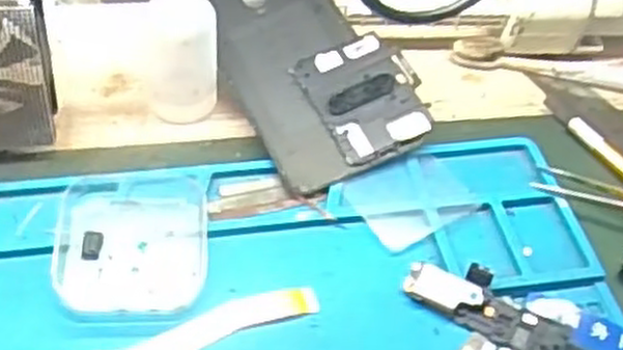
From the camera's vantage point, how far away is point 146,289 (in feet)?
1.123

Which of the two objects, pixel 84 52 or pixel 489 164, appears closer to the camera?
pixel 489 164

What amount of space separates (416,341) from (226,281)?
8.3 cm

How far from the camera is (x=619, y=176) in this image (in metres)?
0.404

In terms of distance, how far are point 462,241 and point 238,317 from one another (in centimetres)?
10.9

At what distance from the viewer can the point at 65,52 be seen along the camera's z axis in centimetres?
44.8

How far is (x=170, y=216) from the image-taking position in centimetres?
36.4

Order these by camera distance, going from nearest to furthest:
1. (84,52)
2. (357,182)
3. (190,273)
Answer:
(190,273) → (357,182) → (84,52)

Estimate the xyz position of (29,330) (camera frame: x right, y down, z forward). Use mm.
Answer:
(-115, 63, 329)

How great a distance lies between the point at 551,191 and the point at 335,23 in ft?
0.464

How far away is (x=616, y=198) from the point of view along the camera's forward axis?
39.4 centimetres

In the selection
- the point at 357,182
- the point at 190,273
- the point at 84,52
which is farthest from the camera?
the point at 84,52

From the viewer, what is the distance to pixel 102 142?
40.7cm

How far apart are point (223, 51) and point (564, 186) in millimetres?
186

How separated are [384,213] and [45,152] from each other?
0.169 m

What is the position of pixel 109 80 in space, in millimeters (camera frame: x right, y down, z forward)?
(-110, -51, 438)

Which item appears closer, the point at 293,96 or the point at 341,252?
the point at 341,252

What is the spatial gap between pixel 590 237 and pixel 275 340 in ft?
0.512

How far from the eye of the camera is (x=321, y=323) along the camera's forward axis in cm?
34.1

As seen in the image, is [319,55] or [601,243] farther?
[319,55]

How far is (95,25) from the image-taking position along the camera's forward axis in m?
0.466

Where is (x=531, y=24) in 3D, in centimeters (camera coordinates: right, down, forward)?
(12.0, -8.2, 44.6)

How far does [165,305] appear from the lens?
0.339 meters
